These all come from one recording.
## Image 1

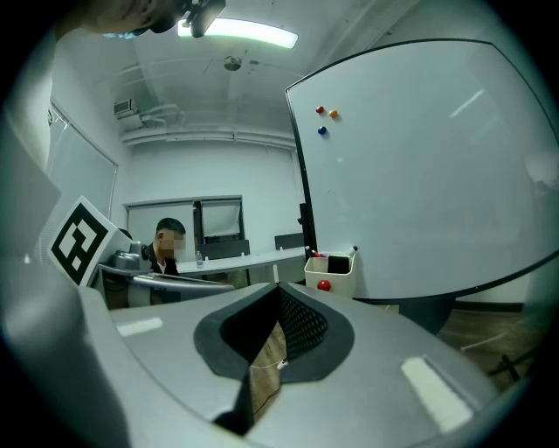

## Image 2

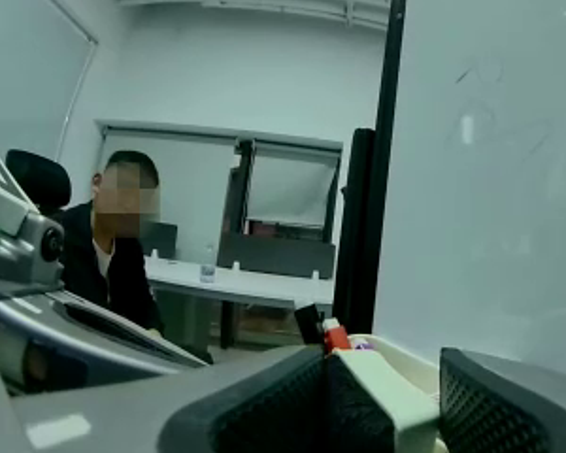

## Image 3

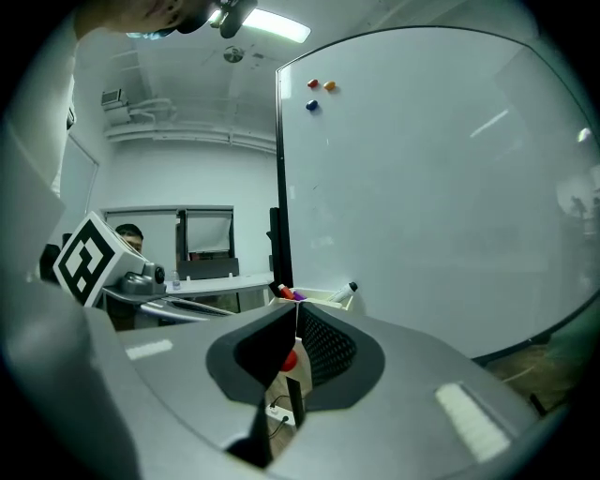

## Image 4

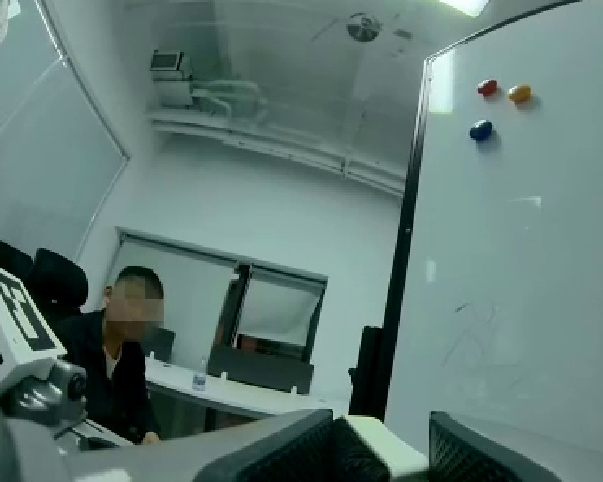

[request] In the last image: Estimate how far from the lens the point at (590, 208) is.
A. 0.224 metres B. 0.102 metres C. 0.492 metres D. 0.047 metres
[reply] B
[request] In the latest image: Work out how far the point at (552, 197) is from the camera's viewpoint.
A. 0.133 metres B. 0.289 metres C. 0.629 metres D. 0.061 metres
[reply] A
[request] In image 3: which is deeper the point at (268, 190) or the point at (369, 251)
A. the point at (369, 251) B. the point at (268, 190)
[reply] B
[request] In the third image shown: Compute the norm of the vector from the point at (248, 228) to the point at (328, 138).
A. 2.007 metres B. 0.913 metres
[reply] A
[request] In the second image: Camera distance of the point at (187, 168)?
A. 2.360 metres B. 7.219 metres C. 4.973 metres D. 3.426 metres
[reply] A
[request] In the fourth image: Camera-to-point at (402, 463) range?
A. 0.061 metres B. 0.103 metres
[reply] A
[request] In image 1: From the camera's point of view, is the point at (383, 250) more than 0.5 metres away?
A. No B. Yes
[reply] A
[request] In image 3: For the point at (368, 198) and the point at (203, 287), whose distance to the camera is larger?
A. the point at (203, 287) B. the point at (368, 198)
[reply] A
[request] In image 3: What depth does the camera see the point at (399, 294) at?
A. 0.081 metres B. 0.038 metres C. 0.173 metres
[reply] C
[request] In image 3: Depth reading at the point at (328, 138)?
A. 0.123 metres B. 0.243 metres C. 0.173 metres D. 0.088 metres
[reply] B
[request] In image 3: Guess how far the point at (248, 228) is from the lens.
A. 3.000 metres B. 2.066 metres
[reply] B
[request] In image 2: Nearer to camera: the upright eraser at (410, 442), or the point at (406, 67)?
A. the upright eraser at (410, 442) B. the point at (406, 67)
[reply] A
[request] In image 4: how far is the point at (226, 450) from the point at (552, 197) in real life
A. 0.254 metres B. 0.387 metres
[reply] A
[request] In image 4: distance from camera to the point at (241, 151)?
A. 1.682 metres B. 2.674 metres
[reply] B
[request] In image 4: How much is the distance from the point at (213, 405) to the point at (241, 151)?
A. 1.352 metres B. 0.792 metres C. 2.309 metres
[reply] C
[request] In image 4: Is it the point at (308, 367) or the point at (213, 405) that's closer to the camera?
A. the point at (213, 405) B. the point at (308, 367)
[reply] A
